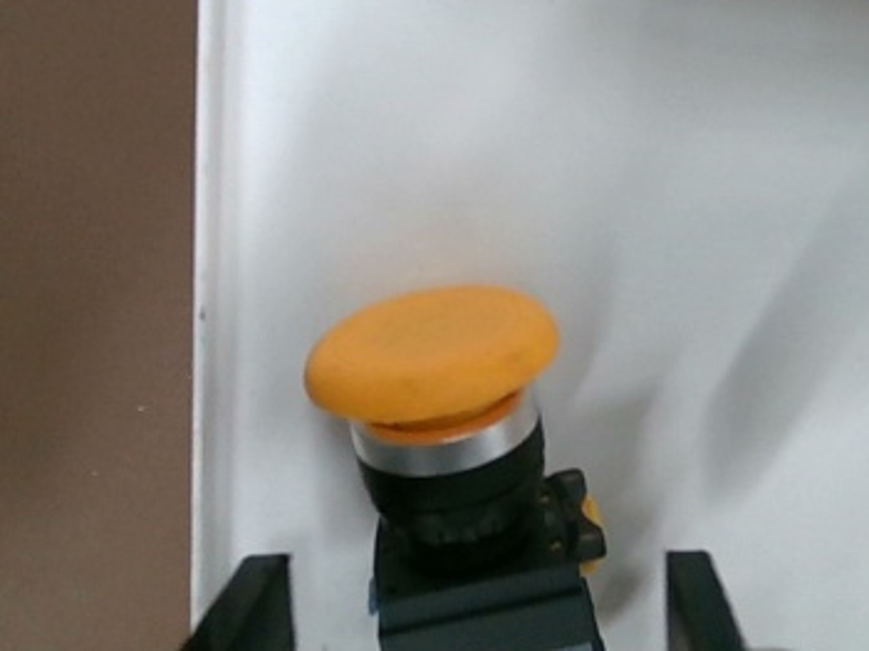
Q1. How long is the yellow button at pixel column 432, row 357, measured along its longest visible side? A rough figure will do. Reply in plain English.
A1. That's around 4 cm.

